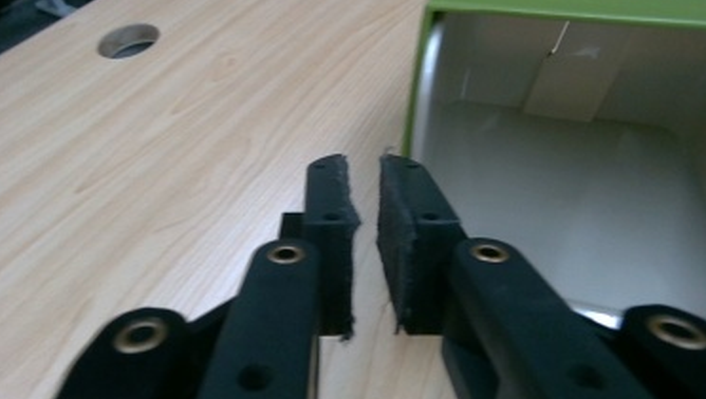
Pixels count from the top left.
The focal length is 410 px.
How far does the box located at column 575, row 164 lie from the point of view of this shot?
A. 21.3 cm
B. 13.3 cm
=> A.
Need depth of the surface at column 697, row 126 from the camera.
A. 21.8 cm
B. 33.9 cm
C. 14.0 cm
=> A.
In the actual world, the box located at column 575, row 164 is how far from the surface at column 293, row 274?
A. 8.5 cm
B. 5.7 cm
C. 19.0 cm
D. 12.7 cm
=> C.
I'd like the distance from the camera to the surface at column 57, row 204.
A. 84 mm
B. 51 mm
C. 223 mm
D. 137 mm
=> C.
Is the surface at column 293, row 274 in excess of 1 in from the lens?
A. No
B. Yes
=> B.
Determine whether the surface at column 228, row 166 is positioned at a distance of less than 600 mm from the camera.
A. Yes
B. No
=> A.
